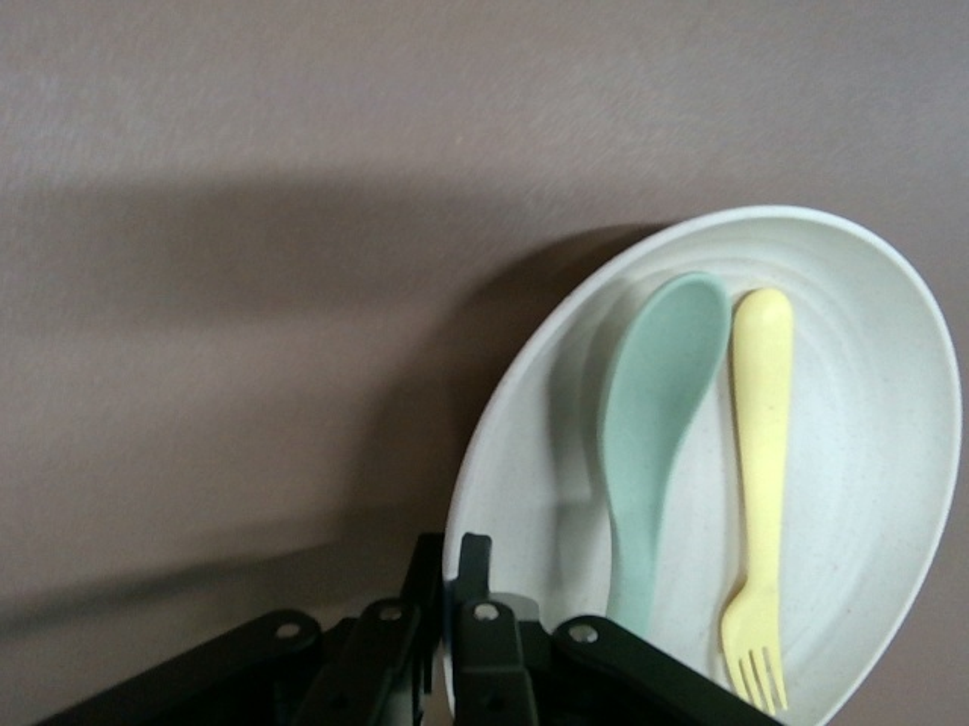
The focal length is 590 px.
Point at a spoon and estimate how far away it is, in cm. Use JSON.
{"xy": [671, 348], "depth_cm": 16.3}
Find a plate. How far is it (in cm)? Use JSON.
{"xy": [875, 415], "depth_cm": 20.5}
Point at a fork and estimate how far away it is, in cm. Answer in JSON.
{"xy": [762, 354], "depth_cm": 17.9}
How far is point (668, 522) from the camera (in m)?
0.19
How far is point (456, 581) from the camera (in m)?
0.14
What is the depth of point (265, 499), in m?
0.14
